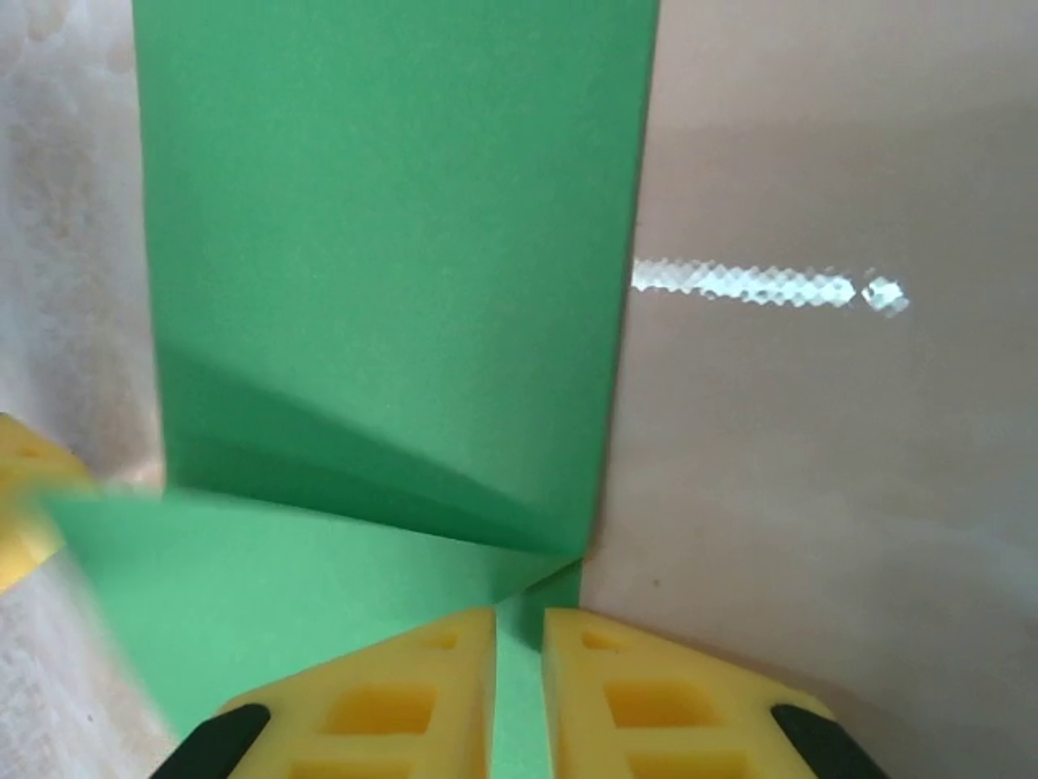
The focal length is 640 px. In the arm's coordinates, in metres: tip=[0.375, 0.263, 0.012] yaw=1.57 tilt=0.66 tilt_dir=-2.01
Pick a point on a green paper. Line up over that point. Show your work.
Green paper: pixel (391, 185)
Where the gripper would land: (531, 631)
Offset right in the image ≈ -0.022 m
Offset up in the image ≈ 0.066 m
Image right, in the arm's axes = (cos(yaw), sin(yaw)) = (cos(1.57), sin(1.57)) = (0.001, 1.000)
Image up, in the arm's axes = (-sin(yaw), cos(yaw)) = (-1.000, 0.001)
Move = offset right × image right + offset up × image up = -0.022 × (0.001, 1.000) + 0.066 × (-1.000, 0.001) = (-0.066, -0.022) m
New position = tip + move = (0.375, 0.263) + (-0.066, -0.022) = (0.309, 0.241) m
Distance to move = √((-0.066)² + (-0.022)²) = 0.070 m
Lined up before the move (within 0.02 m)? 0.070 ≥ 0.02, so no
